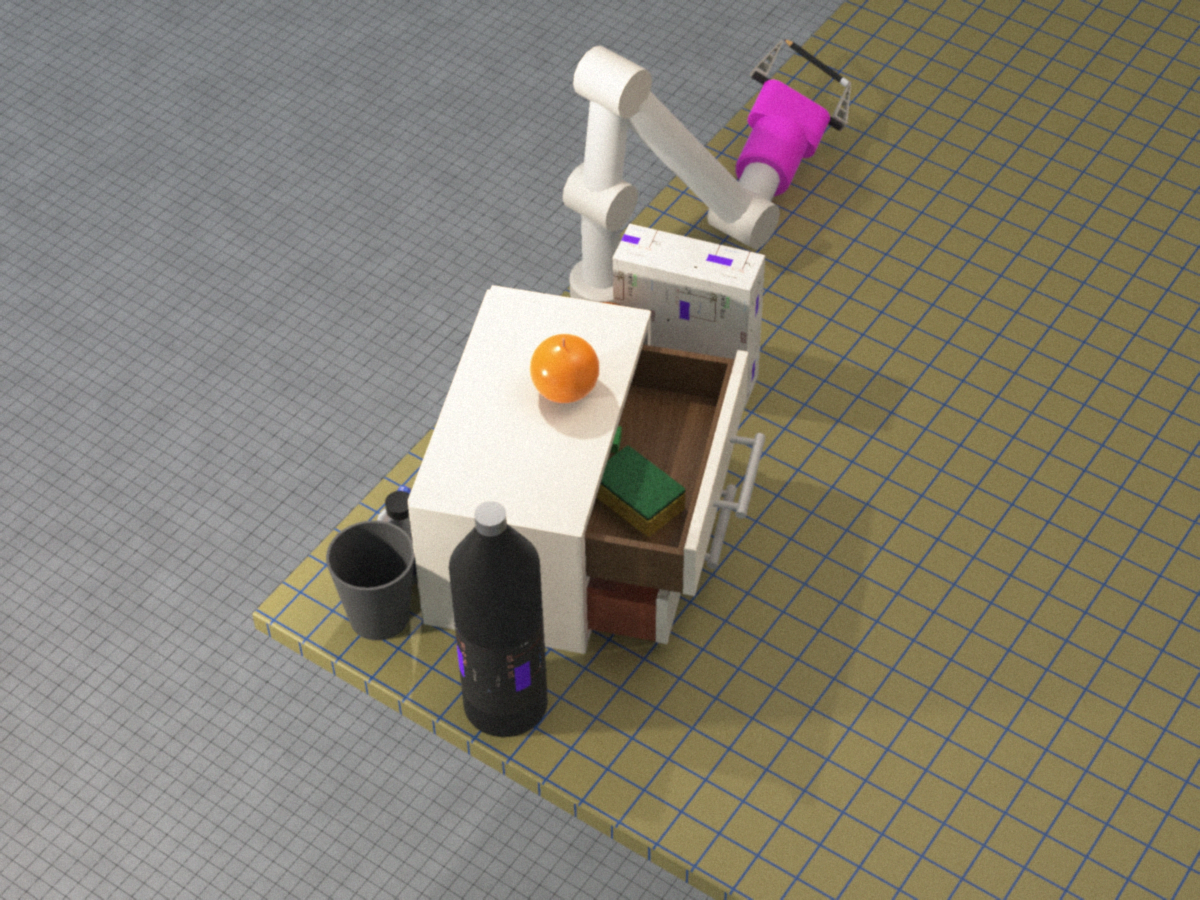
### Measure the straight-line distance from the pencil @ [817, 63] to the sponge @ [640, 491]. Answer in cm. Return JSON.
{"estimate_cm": 79}

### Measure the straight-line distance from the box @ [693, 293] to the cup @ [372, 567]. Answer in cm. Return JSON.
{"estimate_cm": 46}

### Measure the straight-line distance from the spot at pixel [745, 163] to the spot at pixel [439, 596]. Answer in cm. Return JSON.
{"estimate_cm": 71}

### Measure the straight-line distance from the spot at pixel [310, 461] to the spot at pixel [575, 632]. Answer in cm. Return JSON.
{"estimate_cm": 136}

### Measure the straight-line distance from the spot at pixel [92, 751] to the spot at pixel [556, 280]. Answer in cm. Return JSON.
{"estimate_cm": 117}

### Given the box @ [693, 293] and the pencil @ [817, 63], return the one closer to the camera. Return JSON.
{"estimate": "box"}

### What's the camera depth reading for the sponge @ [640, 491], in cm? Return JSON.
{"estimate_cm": 230}

